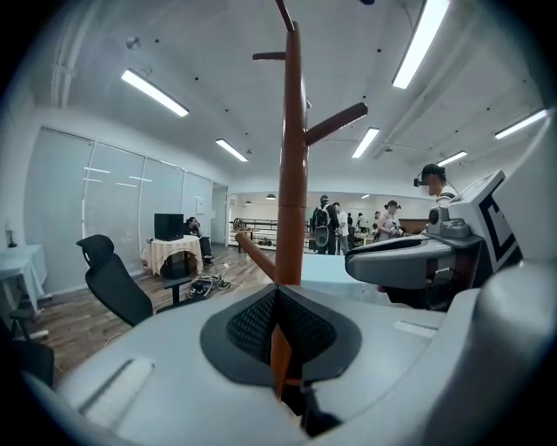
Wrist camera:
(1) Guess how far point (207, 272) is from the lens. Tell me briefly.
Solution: Roughly 8.2 ft.
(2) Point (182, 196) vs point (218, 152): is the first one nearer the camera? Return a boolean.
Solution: True
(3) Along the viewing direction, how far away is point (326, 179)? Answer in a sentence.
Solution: Its depth is about 13.4 ft.
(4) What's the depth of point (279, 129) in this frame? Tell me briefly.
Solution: Approximately 10.6 ft.
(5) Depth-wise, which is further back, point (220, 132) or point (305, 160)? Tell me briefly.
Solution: point (220, 132)
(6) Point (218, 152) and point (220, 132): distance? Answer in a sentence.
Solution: It's about 2.8 ft.
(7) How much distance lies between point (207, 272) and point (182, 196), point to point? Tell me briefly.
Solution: Somewhere around 6.5 ft.
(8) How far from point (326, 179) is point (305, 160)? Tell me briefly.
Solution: roughly 14.6 ft
